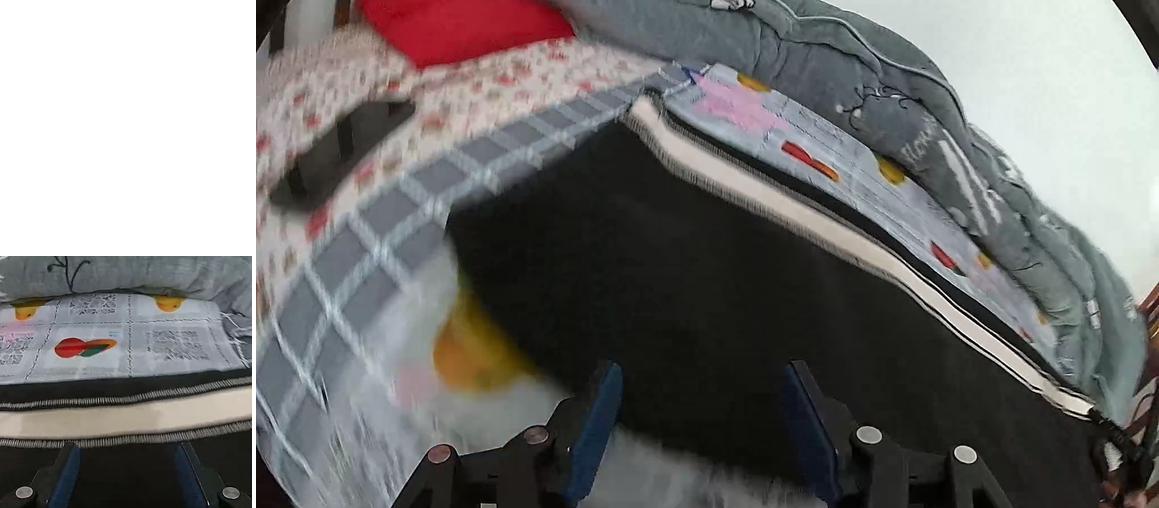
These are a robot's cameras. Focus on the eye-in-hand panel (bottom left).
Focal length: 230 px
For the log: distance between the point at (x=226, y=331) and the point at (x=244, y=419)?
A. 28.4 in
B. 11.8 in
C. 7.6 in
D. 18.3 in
C. 7.6 in
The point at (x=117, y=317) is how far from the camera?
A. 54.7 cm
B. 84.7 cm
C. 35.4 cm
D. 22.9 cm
C. 35.4 cm
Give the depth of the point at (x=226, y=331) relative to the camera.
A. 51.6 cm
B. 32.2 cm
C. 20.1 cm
B. 32.2 cm
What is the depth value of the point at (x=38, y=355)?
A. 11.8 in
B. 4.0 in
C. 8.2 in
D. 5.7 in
A. 11.8 in
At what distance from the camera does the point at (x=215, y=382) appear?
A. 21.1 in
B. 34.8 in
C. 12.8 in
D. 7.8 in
D. 7.8 in
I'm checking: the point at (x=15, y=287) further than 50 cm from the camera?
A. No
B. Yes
A. No
